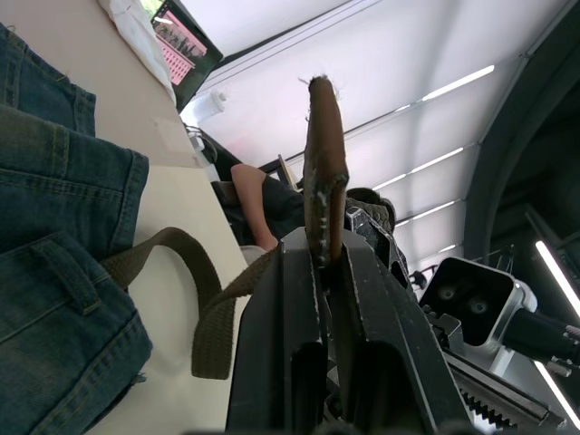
Give the depth of the point at column 319, row 256 relative to the camera. [millimetres]
78 millimetres
Give the depth of the point at column 121, row 160 relative to the camera. [millimetres]
252 millimetres
From where the camera sits, does the point at column 165, row 238 lie nearer than the point at column 67, row 291? (Y/N)
N
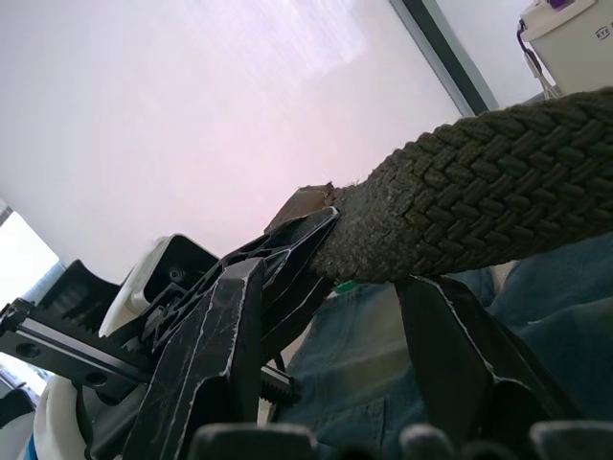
Give the depth of the point at column 587, row 352 relative to the camera. [millimetres]
218 millimetres
Give the depth of the dark brown braided belt at column 497, row 206 relative to the camera. [millimetres]
68 millimetres
From where the camera sits, does the point at column 90, row 433 lie nearer than the point at column 442, row 115? (Y/N)
Y
